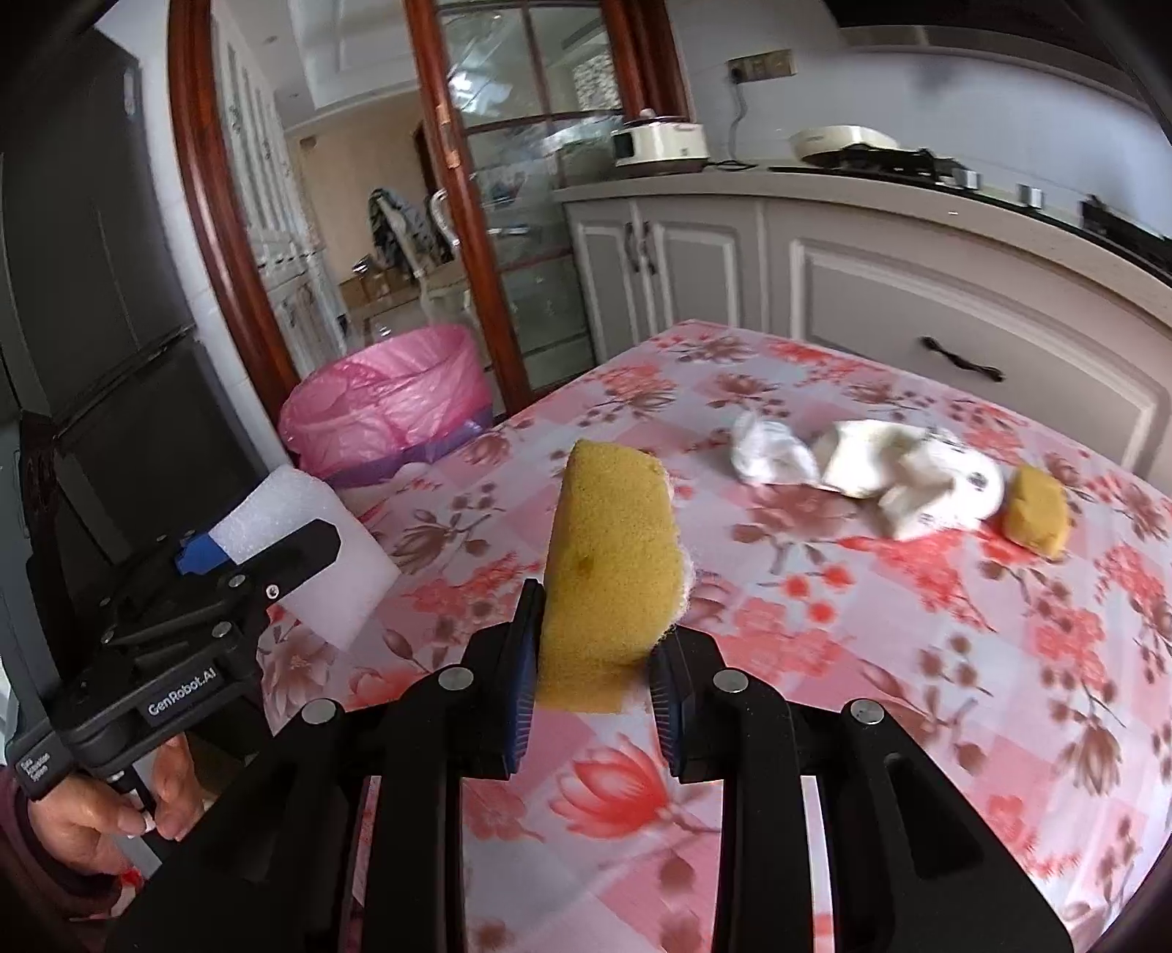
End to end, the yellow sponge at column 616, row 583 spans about 69 millimeters.
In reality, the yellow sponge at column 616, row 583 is 31 millimeters wide.
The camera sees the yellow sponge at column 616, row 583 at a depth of 94 millimeters.
